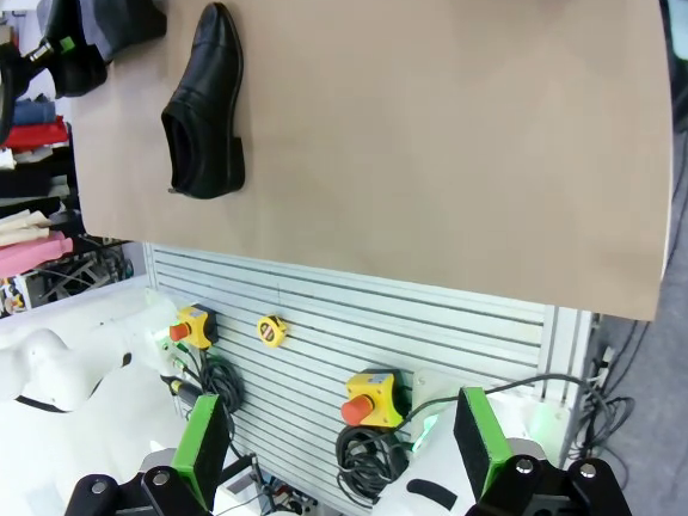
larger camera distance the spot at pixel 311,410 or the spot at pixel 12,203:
The spot at pixel 12,203
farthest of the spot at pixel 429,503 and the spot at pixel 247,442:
The spot at pixel 247,442
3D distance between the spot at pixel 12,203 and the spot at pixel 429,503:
196 centimetres
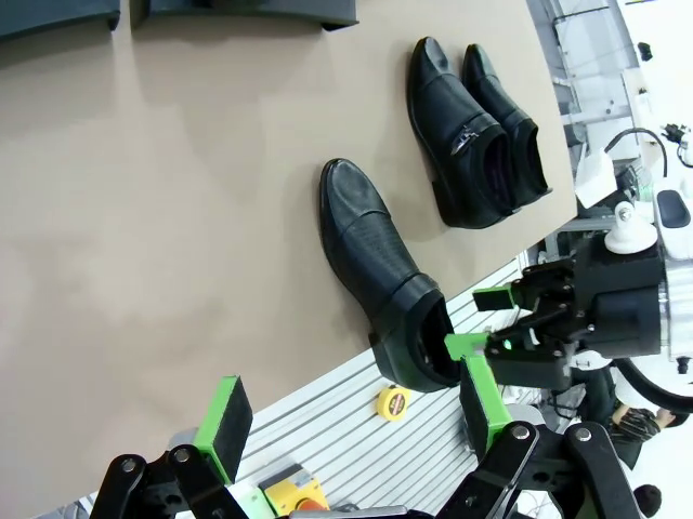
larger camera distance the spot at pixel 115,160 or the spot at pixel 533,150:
The spot at pixel 533,150
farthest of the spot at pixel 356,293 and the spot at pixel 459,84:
The spot at pixel 459,84
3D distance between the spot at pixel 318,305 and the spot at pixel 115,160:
24 centimetres
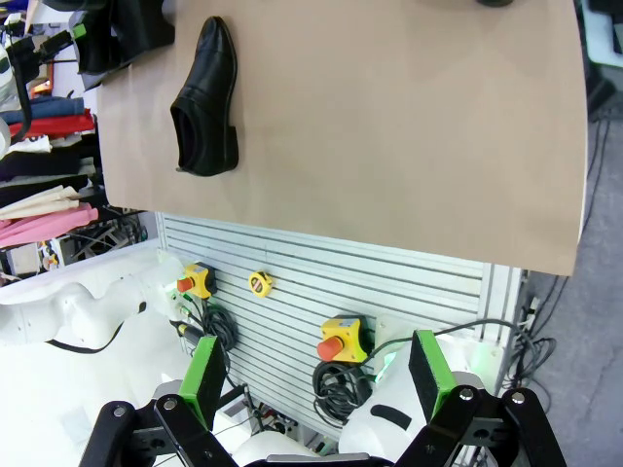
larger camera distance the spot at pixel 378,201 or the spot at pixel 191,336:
The spot at pixel 191,336
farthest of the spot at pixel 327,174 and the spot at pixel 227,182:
The spot at pixel 227,182
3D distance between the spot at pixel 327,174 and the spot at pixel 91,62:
58 centimetres
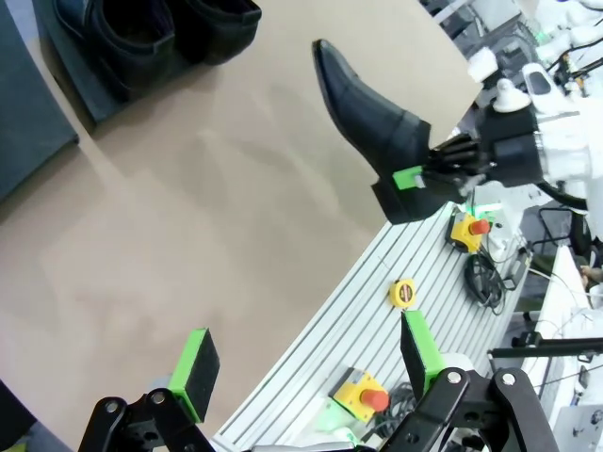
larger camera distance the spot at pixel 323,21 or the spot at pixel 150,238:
The spot at pixel 323,21
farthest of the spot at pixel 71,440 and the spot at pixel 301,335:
The spot at pixel 301,335
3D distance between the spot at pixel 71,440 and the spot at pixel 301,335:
43 centimetres
